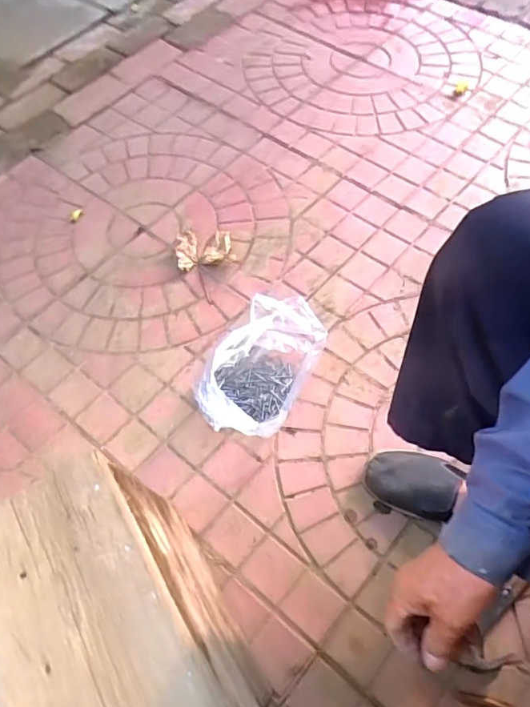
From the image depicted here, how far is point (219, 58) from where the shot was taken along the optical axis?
53.32 inches

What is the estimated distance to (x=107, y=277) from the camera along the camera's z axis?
1.018m

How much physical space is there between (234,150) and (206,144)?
0.067 meters

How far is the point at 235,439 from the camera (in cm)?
80.9

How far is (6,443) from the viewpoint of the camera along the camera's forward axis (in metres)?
0.836

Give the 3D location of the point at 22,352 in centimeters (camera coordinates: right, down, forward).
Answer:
(-46.5, 0.3, 93.8)

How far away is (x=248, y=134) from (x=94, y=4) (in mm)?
652

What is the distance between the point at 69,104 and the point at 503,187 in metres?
1.070

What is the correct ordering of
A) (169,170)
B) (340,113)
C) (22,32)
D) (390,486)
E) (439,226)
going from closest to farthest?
(390,486), (439,226), (169,170), (340,113), (22,32)

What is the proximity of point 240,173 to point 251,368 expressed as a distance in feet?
1.707

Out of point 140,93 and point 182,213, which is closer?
point 182,213

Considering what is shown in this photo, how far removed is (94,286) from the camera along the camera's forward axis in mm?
1009

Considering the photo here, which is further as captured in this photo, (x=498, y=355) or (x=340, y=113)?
(x=340, y=113)

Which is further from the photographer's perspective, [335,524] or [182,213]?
[182,213]

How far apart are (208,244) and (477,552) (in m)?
0.850

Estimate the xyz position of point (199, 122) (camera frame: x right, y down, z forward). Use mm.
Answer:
(-157, -552, 1239)

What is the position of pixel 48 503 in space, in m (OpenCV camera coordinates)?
(-0.220, 0.154, 0.478)

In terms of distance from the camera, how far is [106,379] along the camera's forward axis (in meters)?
0.891

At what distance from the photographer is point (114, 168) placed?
3.885 ft

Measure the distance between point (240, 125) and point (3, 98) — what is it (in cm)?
61.6

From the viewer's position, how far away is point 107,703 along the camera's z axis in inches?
14.58

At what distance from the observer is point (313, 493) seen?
750 mm

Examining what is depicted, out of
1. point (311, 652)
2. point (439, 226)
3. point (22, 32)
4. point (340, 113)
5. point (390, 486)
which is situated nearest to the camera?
point (311, 652)
